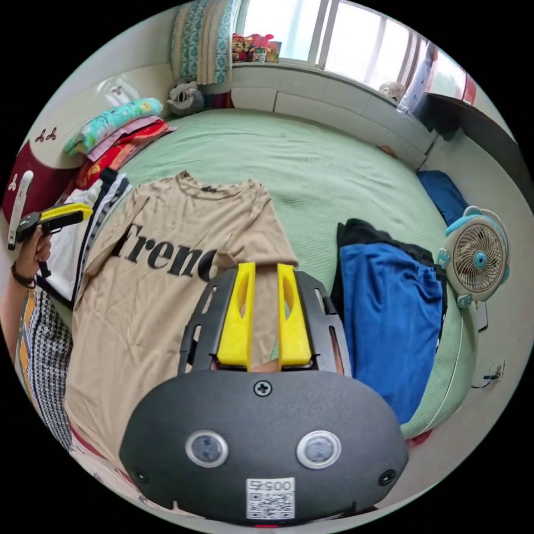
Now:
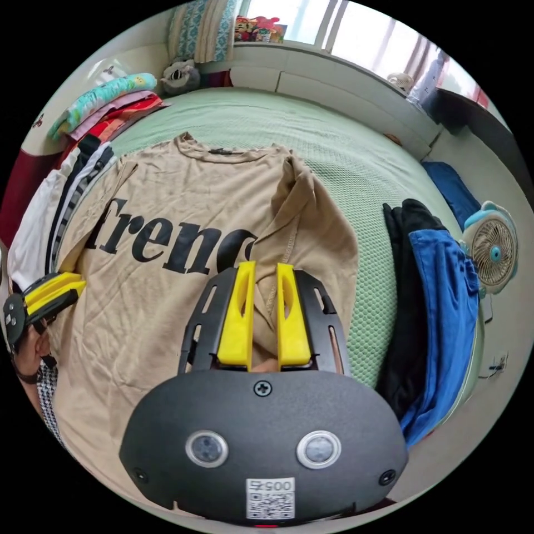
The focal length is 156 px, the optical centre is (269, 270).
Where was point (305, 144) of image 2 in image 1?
[279, 175]
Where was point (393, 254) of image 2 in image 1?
[337, 265]
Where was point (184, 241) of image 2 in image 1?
[180, 257]
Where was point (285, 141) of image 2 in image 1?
[263, 172]
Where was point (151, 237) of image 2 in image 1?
[160, 253]
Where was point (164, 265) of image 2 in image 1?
[168, 271]
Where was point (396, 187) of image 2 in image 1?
[366, 204]
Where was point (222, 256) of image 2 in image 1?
[201, 267]
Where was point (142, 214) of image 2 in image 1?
[153, 237]
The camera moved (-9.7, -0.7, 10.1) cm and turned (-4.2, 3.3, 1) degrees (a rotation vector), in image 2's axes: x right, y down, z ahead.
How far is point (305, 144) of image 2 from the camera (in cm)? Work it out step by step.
Match in image 1: (279, 175)
Lens distortion: too large to triangulate
Depth by eye ≈ 33.8 cm
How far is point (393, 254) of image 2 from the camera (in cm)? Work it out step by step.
Match in image 1: (337, 265)
Lens distortion: too large to triangulate
Depth by eye ≈ 23.1 cm
